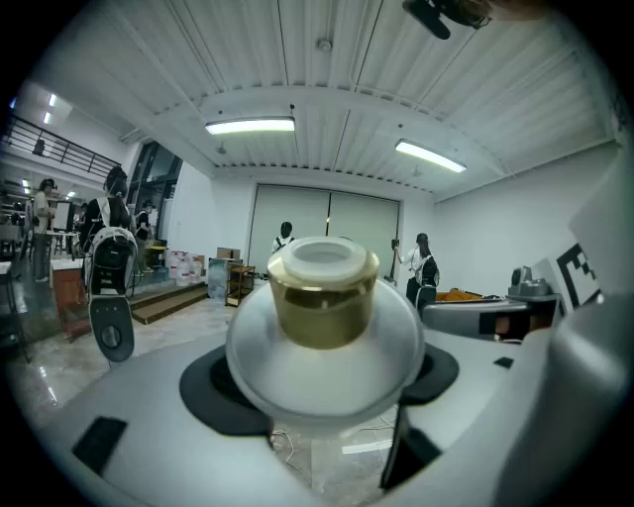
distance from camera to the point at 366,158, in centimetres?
242.6 centimetres
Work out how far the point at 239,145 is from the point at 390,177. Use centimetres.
314.5 centimetres
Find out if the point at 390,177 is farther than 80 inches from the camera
yes
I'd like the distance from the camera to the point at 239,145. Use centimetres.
215.0 centimetres
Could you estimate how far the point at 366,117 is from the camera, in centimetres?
147.5 centimetres
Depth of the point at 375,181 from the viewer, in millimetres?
3153 millimetres
